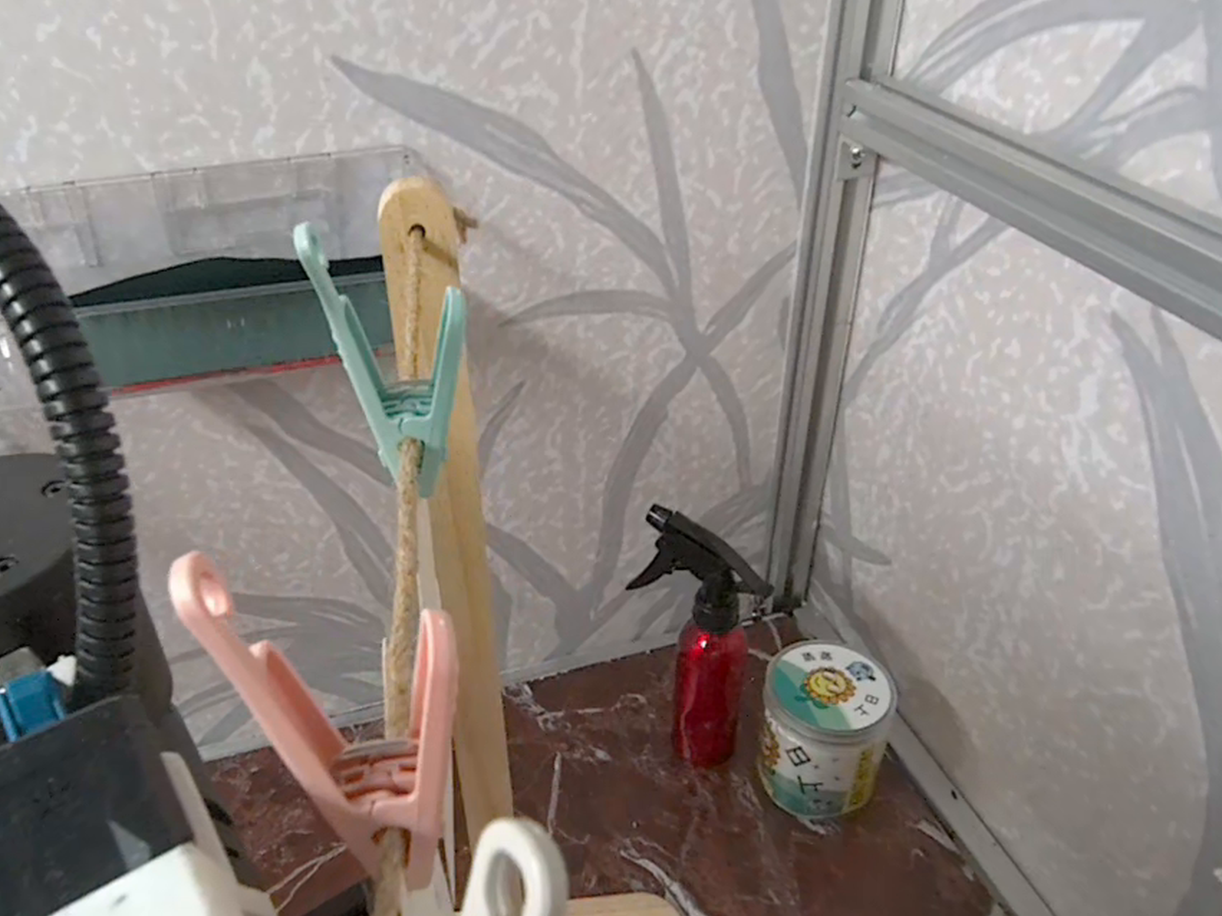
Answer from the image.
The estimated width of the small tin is 3.0 in.
